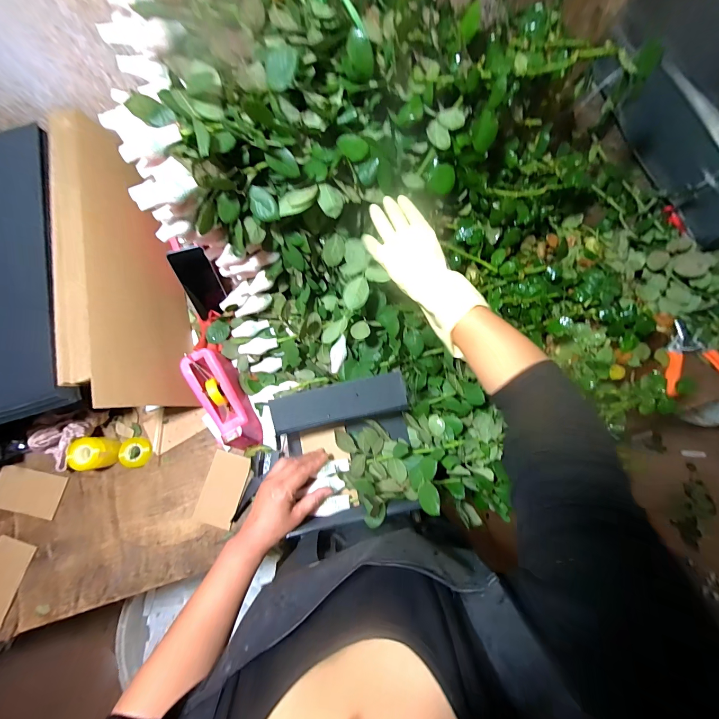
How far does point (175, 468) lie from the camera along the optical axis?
2.170ft

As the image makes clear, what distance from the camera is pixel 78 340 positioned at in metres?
0.510

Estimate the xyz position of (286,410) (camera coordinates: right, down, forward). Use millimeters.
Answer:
(-111, 78, 485)

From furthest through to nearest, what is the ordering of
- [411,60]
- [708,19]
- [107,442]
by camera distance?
[708,19]
[107,442]
[411,60]

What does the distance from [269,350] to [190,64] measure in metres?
0.465

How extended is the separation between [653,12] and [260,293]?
3.772ft

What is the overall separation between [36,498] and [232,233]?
2.176 feet

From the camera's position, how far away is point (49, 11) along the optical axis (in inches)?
19.83

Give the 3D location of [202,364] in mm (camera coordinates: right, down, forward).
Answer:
(-303, 9, 612)

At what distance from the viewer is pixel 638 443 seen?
4.750 ft

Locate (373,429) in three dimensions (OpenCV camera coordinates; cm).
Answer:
(2.3, 11.7, 53.4)

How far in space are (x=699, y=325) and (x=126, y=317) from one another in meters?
1.161

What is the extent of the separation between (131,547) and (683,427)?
203.1cm

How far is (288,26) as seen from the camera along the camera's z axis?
20.09 inches

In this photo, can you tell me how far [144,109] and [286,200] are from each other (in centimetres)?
22.0

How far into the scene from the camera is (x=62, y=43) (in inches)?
21.35

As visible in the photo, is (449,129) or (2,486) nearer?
(449,129)

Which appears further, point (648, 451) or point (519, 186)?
point (648, 451)

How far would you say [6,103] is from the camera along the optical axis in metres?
0.602

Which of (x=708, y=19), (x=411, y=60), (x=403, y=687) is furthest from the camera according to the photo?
(x=708, y=19)

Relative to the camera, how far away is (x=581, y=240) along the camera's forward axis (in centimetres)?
75.9

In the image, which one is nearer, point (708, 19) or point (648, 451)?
point (708, 19)

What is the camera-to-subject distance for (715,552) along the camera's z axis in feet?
4.544
